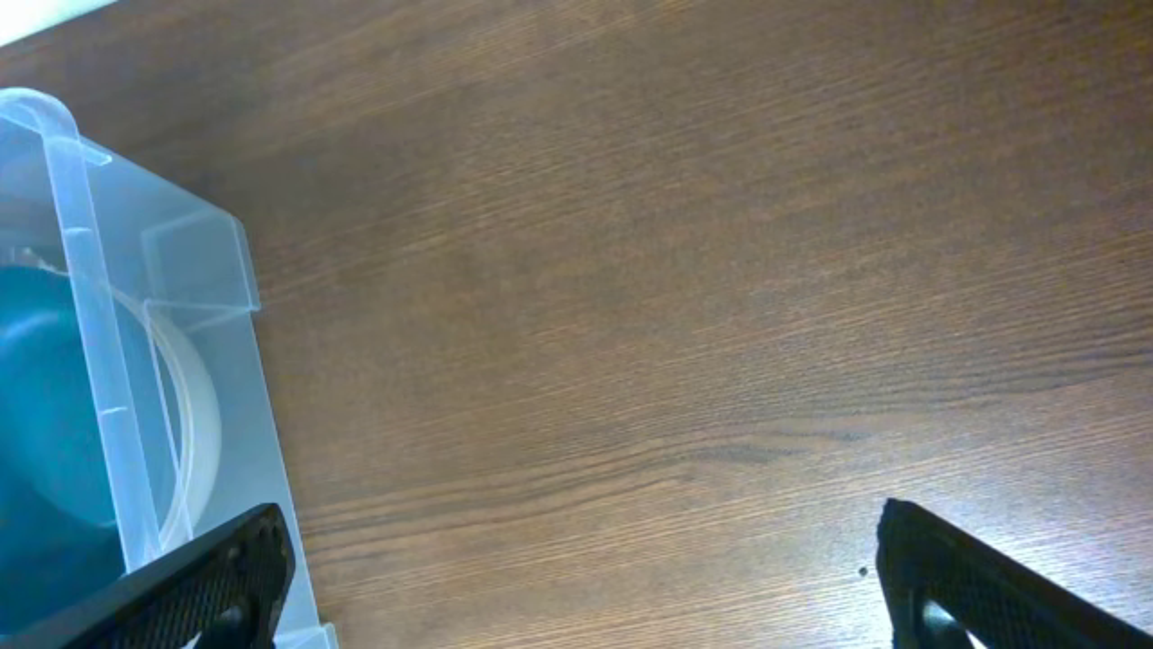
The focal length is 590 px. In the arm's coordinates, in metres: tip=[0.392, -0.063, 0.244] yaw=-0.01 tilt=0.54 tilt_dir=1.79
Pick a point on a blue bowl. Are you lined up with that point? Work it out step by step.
Blue bowl: pixel (36, 415)
Going straight down, the gripper lands at: (632, 423)
Offset right in the image ~ -0.379 m
Offset up in the image ~ 0.001 m
Image right, in the arm's axes = (cos(yaw), sin(yaw)) = (cos(-0.01), sin(-0.01)) = (1.000, -0.010)
Image up, in the arm's axes = (-sin(yaw), cos(yaw)) = (0.010, 1.000)
Move = offset right * image right + offset up * image up = -0.379 * (1.000, -0.010) + 0.001 * (0.010, 1.000) = (-0.379, 0.005) m
Target = tip + move = (0.392, -0.063) + (-0.379, 0.005) = (0.013, -0.058) m
Length of the move = sqrt((-0.379)**2 + 0.005**2) = 0.379 m
Lined up (within 0.02 m)? 0.379 >= 0.02, so no
